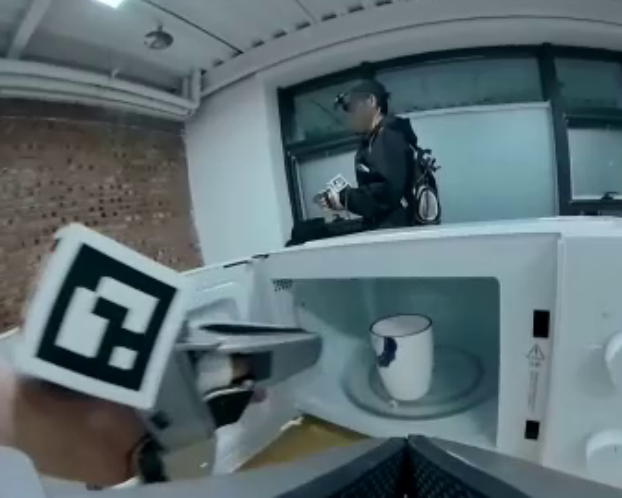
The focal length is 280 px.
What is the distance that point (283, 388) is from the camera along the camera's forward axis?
0.374 m

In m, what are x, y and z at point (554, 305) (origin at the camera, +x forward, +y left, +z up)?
(0.138, -0.162, -0.033)

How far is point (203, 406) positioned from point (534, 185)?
8.549 ft

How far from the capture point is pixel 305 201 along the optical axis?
2973 millimetres

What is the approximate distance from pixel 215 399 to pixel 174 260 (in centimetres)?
317.3

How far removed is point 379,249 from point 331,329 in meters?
0.260

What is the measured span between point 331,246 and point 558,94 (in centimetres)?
275.0

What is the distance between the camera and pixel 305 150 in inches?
113.88

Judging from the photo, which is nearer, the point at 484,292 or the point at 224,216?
the point at 484,292

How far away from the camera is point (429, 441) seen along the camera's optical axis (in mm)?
79

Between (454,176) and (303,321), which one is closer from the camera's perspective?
(303,321)

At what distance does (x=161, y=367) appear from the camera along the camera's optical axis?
0.413 ft

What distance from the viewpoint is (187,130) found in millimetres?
3254

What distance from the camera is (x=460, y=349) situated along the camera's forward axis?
1.270 feet

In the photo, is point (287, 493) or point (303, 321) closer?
point (287, 493)

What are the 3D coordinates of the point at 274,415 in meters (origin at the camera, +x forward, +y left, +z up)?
(0.355, 0.063, -0.224)

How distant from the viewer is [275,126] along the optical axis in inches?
111.21

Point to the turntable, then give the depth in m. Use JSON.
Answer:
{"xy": [466, 386], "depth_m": 0.293}
